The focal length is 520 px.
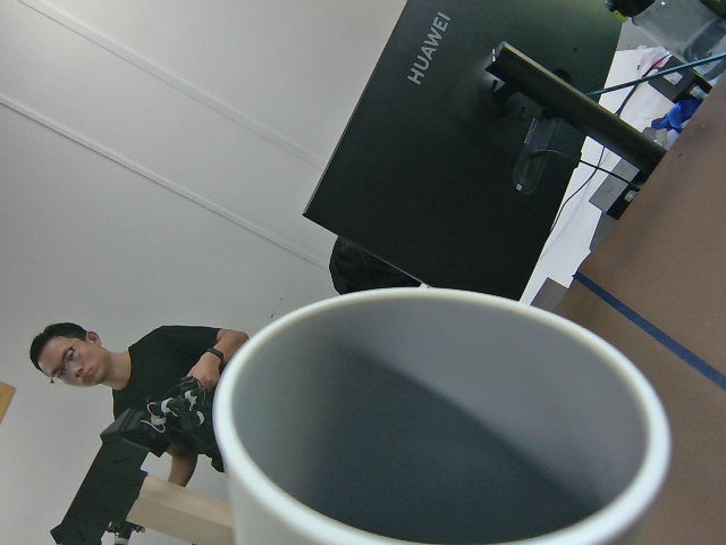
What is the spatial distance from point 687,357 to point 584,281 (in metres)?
0.19

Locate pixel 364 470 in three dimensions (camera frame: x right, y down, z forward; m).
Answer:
(0.000, 0.057, 0.151)

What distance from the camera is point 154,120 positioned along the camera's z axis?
94.95 inches

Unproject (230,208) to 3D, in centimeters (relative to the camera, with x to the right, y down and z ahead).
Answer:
(-64.6, -30.2, 253.7)

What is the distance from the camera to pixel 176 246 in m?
2.54

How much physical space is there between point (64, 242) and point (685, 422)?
8.672 ft

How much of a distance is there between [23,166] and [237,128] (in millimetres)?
978

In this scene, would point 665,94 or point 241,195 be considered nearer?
point 665,94

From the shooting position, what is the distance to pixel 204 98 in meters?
2.42

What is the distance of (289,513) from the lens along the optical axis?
7.8cm

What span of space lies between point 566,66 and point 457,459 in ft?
2.42

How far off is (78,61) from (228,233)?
38.83 inches

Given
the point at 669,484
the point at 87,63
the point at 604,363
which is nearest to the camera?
the point at 604,363

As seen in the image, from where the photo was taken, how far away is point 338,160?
23.97 inches

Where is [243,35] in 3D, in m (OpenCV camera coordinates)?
(-0.551, -1.068, 2.383)

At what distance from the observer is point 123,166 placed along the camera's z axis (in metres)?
2.43

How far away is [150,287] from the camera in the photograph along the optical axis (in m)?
2.56

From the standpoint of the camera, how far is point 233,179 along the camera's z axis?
98.90 inches

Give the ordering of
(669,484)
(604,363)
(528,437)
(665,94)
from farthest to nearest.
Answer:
(665,94) → (669,484) → (528,437) → (604,363)

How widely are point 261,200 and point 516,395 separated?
8.201 ft

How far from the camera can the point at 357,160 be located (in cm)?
61.8

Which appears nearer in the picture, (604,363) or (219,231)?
(604,363)

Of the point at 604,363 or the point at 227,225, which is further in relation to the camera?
the point at 227,225
